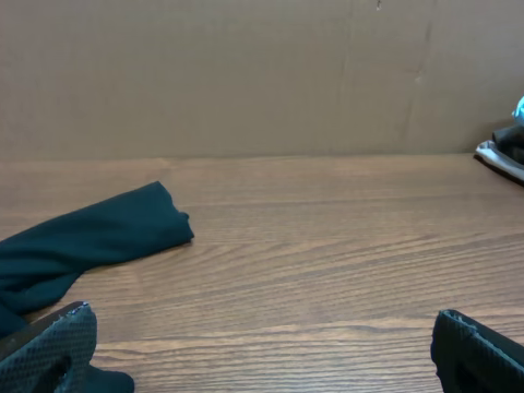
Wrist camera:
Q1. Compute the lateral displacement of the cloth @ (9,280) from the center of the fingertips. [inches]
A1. About 9 in to the left.

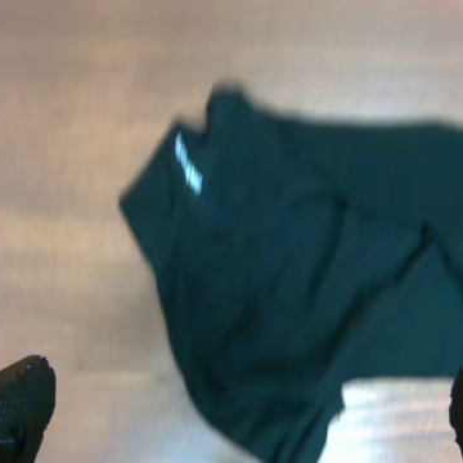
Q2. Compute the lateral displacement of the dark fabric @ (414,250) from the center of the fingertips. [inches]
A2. About 7 in to the right.

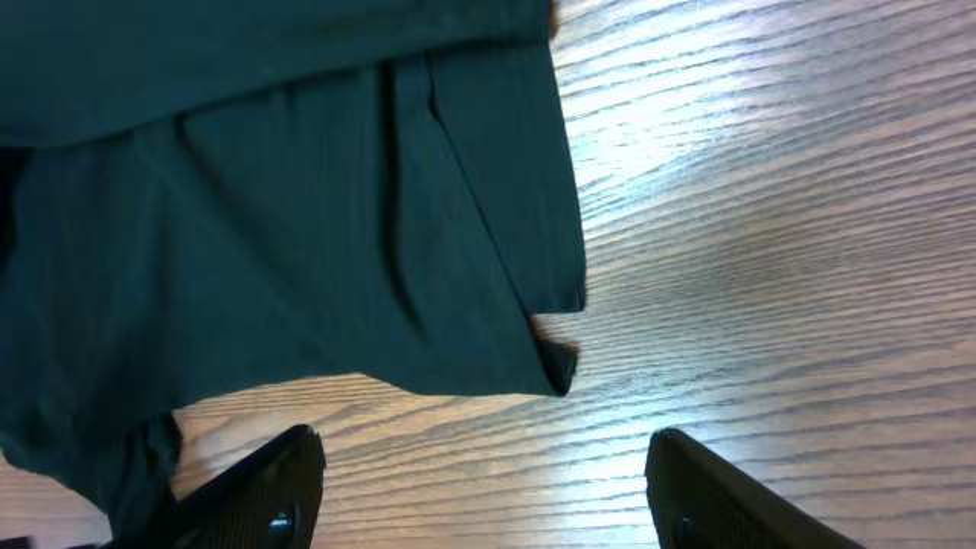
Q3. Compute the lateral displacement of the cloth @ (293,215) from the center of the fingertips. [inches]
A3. About 4 in to the left.

